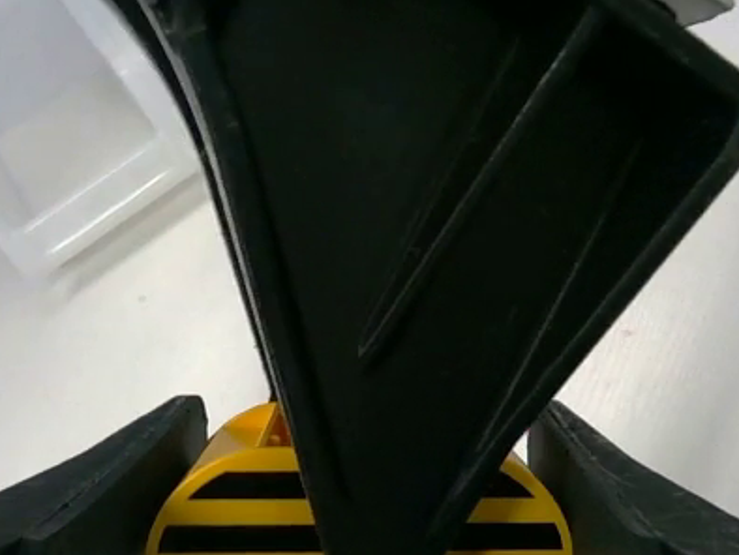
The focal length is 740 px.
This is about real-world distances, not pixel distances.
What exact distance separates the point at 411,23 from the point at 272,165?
0.022m

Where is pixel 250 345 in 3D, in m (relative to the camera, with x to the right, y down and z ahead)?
(-0.064, 0.037, 0.395)

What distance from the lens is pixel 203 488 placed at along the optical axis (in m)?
0.103

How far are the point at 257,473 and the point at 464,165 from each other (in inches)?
2.03

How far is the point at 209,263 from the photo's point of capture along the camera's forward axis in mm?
431

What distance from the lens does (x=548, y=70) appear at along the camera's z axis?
84 mm

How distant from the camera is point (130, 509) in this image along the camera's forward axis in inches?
4.13

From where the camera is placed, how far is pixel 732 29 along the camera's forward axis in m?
0.429

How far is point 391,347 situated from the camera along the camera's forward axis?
89mm

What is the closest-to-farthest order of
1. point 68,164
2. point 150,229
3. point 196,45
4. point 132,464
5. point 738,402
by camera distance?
point 196,45 < point 132,464 < point 738,402 < point 150,229 < point 68,164

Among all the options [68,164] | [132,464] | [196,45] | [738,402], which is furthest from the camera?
[68,164]

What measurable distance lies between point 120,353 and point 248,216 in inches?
14.04

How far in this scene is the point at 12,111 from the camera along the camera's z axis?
1.726ft

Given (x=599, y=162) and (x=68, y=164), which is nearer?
(x=599, y=162)

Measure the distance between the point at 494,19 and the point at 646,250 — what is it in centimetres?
3.2

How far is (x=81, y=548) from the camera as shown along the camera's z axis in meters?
0.088

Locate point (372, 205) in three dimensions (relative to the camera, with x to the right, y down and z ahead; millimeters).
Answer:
(0, -8, 86)

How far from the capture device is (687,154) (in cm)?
8.6

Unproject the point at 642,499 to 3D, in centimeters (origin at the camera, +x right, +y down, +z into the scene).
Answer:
(3.5, 2.8, 9.0)

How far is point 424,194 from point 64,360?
1.253ft

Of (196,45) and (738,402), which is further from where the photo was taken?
(738,402)

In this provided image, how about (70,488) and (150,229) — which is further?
(150,229)

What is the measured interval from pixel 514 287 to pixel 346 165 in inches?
1.00
